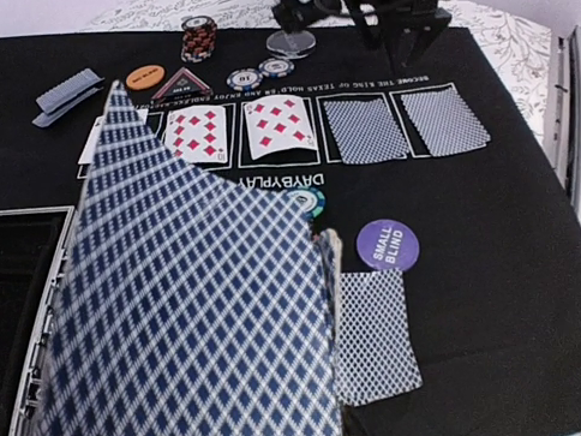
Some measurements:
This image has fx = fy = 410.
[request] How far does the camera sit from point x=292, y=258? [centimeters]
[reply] About 8.9 centimeters.
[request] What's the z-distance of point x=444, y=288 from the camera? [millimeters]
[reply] Point x=444, y=288 sits about 266 millimeters away.
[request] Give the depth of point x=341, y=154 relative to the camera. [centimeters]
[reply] It's roughly 34.7 centimeters from the lens.
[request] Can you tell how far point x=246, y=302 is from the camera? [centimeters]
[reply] The depth is 7.7 centimeters.
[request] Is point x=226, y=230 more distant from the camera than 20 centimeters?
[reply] No
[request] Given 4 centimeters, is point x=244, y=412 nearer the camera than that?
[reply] No
